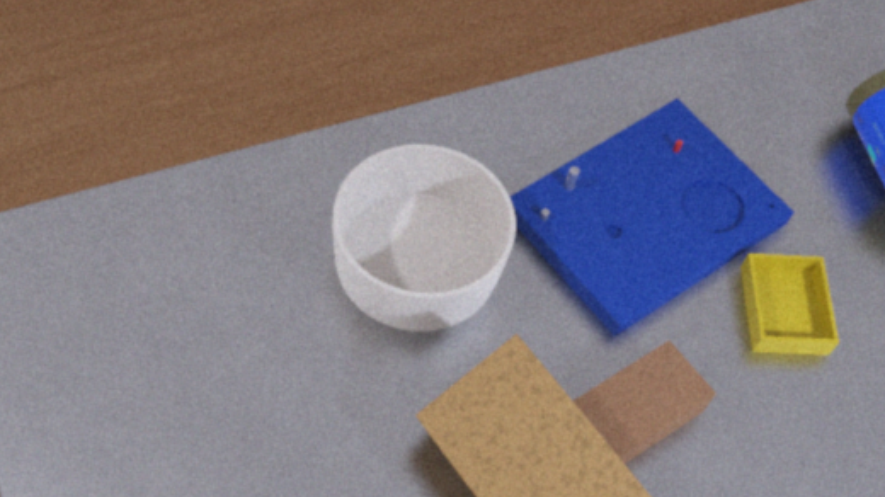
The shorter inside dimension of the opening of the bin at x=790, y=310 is 5.0 centimeters.
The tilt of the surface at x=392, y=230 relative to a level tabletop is 0°.
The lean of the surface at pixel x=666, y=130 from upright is 90°.
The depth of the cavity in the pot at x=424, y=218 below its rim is 5.2 centimeters.
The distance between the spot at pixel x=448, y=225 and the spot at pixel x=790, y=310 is 25.7 centimeters.
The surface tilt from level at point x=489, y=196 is 87°.
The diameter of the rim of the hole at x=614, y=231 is 1.2 centimeters.
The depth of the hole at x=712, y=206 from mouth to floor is 0.4 centimeters.
